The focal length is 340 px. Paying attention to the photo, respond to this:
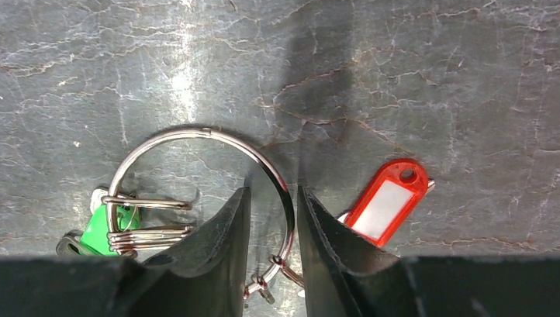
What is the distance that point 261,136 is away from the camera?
139 millimetres

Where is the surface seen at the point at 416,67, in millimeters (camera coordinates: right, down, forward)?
(50, -33, 121)

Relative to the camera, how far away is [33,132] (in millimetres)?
144

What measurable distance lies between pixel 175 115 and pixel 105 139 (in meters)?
0.035

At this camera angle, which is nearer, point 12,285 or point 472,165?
point 12,285

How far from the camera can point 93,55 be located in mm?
127

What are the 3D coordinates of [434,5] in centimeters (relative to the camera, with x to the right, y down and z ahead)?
(5.2, -5.1, 11.1)

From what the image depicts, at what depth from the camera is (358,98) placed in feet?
0.421

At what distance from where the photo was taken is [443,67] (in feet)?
0.397

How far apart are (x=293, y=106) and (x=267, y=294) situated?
0.106 metres

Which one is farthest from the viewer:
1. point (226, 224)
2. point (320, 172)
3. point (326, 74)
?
point (320, 172)

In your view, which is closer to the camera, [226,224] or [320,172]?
[226,224]

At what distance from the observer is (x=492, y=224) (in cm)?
15.3

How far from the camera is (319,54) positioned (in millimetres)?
122

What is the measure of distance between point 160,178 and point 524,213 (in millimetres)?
165

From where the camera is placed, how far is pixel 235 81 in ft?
0.421

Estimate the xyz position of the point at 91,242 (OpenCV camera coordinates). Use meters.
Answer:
(-0.096, 0.043, 0.169)

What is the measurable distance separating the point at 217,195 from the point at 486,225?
125 millimetres

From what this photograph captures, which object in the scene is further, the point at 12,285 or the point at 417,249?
the point at 417,249

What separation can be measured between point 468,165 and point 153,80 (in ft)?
0.436

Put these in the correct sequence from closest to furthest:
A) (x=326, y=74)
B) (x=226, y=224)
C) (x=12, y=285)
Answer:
1. (x=12, y=285)
2. (x=226, y=224)
3. (x=326, y=74)

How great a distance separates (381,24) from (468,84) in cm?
4.0

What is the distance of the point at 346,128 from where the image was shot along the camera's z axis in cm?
13.5
